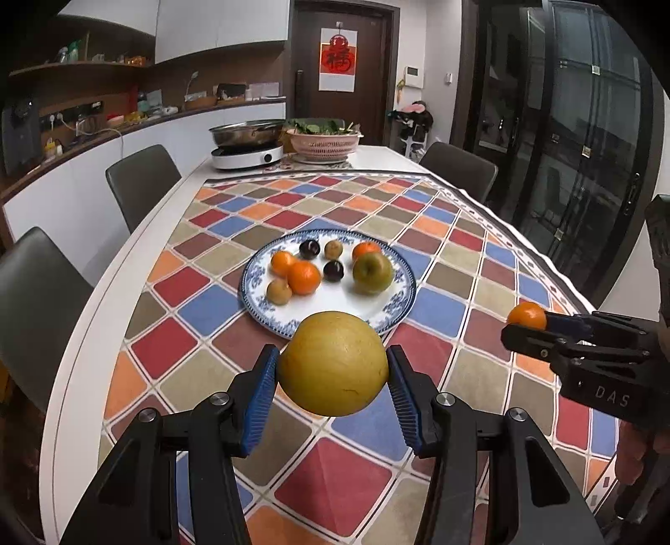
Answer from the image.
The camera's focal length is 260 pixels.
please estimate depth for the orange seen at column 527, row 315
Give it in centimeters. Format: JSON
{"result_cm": 14.0}
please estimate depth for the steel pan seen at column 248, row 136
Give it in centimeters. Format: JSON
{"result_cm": 65.5}
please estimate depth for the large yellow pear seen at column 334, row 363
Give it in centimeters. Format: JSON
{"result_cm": 9.2}
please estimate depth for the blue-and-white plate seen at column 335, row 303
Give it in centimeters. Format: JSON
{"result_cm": 29.8}
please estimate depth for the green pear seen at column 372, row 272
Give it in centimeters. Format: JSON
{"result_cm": 28.6}
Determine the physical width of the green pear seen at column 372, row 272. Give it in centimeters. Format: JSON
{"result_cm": 4.9}
